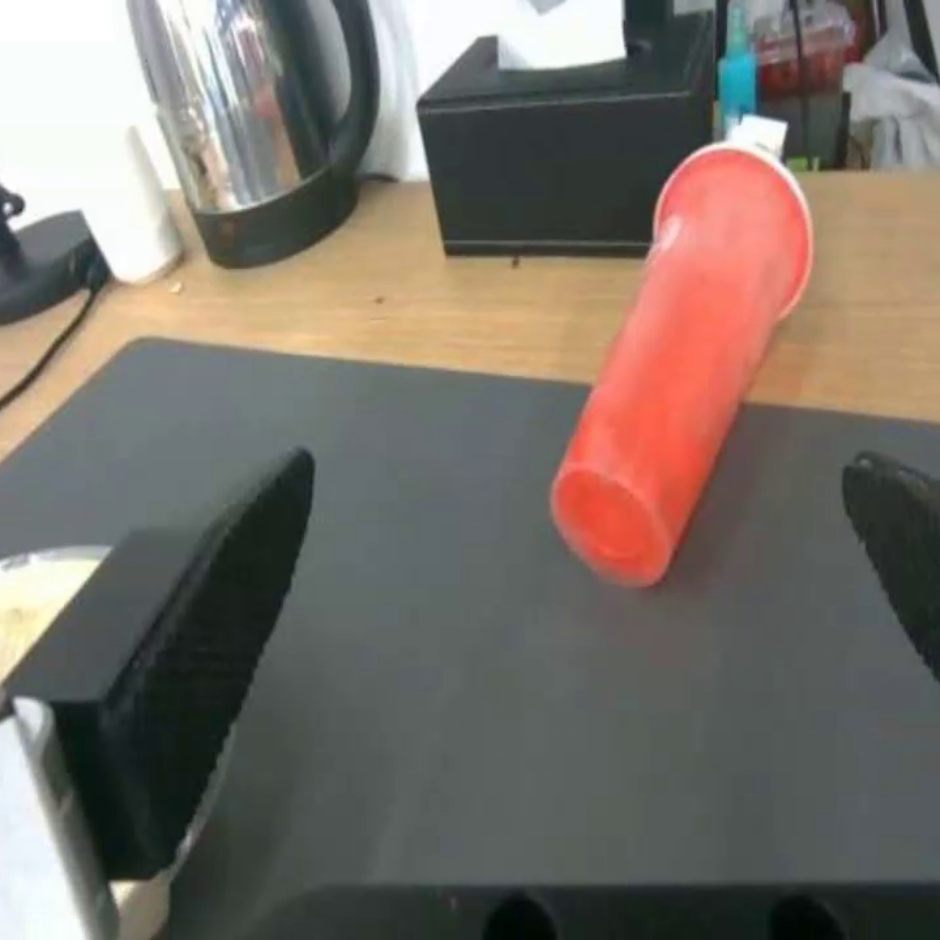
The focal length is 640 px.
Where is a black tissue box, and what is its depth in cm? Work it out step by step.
Position in the image: (547, 161)
Opposite edges: (428, 161), (710, 130)
Span in the image = sqrt((710 - 428)^2 + (161 - 130)^2) = 284 px
Physical span ≈ 20.5 cm
Distance from the camera = focal length * physical span / span in the image = 640 * 20.5 / 284 = 46.2 cm
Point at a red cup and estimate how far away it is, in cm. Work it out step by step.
Position in the image: (730, 259)
Opposite edges: (616, 339), (747, 388)
Span in the image = sqrt((747 - 616)^2 + (388 - 339)^2) = 140 px
Physical span ≈ 6.5 cm
Distance from the camera = focal length * physical span / span in the image = 640 * 6.5 / 140 = 29.7 cm
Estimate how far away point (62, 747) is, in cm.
6.9
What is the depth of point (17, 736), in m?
0.06
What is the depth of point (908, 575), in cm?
10.1
